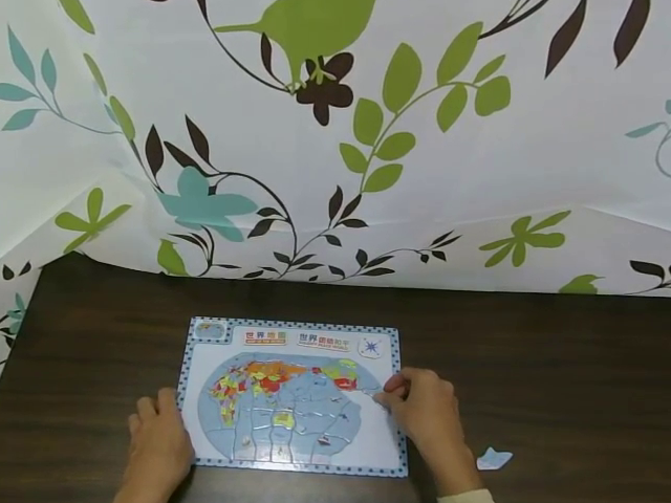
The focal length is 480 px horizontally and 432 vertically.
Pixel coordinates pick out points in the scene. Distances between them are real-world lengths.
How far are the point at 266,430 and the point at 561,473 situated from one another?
0.368 metres

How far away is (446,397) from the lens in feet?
1.808

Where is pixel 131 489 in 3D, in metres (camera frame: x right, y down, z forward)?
(-0.204, 0.265, 0.440)

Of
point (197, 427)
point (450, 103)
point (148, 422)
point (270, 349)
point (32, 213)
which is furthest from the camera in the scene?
point (270, 349)

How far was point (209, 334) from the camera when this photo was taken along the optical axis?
660 mm

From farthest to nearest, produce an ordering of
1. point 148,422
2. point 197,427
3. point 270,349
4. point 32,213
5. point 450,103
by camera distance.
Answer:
1. point 270,349
2. point 197,427
3. point 148,422
4. point 32,213
5. point 450,103

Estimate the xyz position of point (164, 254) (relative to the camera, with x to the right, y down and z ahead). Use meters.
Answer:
(-0.241, 0.004, 0.658)

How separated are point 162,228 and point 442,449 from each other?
0.449 metres

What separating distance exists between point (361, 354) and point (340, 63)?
1.471 feet

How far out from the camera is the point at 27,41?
350 millimetres

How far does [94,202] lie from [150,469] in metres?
0.331

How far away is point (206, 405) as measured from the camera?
23.49 inches

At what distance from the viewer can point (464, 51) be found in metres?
0.339

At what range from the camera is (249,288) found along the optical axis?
738 mm

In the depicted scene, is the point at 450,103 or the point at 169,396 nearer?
the point at 450,103

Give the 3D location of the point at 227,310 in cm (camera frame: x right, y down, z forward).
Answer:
(-16.2, 9.8, 70.1)

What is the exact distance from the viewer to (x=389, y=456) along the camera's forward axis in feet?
1.920

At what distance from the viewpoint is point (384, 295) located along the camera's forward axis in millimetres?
758

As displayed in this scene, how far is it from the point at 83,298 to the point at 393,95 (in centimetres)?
56.9

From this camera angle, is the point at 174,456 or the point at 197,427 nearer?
the point at 174,456

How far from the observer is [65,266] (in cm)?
72.0

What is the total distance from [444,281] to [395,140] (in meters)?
0.347

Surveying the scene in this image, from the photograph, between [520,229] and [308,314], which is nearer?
[520,229]
